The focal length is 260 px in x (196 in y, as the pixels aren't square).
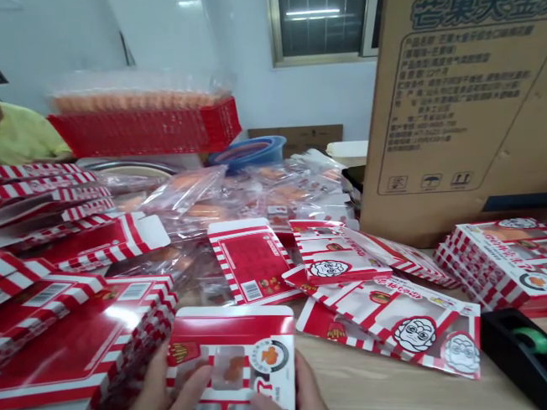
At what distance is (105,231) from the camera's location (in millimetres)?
500

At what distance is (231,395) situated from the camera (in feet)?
0.686

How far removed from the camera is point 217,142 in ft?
2.710

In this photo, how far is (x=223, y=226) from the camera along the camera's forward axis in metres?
0.528

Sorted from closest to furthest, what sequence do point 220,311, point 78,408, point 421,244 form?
point 78,408
point 220,311
point 421,244

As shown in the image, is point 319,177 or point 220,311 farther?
point 319,177

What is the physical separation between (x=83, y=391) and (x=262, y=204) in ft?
1.854

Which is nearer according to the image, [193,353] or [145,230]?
[193,353]

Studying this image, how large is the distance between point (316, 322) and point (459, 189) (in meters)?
0.397

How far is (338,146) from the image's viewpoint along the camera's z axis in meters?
1.161

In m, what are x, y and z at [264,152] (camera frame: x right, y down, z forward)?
(-0.030, -0.229, 0.964)

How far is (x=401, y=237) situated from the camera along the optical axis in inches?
21.84

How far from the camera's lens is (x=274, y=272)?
1.498 feet

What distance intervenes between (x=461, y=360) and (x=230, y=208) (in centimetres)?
52.6

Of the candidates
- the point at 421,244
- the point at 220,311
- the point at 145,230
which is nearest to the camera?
the point at 220,311

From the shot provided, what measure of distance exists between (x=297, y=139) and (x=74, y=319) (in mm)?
1946

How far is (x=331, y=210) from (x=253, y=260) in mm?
276

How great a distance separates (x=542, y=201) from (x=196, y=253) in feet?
2.258

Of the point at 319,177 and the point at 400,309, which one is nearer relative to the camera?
the point at 400,309

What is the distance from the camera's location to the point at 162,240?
466 millimetres

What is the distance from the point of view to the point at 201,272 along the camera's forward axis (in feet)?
1.743

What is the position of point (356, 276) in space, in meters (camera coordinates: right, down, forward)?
(0.129, 0.147, 0.382)

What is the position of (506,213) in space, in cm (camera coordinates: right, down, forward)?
(45.0, 2.2, 48.5)
